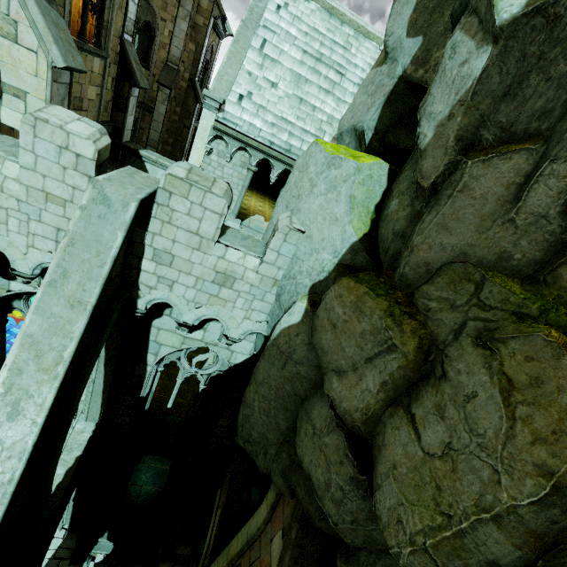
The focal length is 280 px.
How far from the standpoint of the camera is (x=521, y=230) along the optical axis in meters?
3.74

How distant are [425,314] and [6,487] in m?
7.08

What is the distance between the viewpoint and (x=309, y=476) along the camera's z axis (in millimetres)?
4668

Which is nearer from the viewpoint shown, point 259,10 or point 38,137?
point 38,137

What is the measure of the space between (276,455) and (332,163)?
6369 mm

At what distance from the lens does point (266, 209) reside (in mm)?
17781

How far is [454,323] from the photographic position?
3.96 meters

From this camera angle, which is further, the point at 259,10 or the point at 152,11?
the point at 152,11

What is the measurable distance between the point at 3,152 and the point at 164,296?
3.92m

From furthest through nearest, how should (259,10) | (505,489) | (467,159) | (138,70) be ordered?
1. (259,10)
2. (138,70)
3. (467,159)
4. (505,489)

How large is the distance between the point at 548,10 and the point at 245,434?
9558 mm

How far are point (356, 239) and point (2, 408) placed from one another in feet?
21.6

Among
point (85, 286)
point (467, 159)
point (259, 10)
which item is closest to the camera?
point (467, 159)

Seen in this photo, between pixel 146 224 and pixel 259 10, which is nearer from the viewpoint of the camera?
pixel 146 224

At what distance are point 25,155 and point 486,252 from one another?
7.79 m

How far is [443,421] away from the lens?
11.1ft

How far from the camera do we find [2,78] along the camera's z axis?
6.11m

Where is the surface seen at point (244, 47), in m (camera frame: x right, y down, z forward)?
(-1.54, -9.45, 11.34)

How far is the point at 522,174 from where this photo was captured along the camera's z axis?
3.73 metres

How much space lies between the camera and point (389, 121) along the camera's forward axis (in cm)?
718

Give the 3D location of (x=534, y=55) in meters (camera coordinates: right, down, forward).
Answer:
(3.25, -2.96, 3.67)

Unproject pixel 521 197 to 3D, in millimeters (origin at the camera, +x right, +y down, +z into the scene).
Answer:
(3087, -1121, 3680)

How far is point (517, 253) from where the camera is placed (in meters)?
3.83
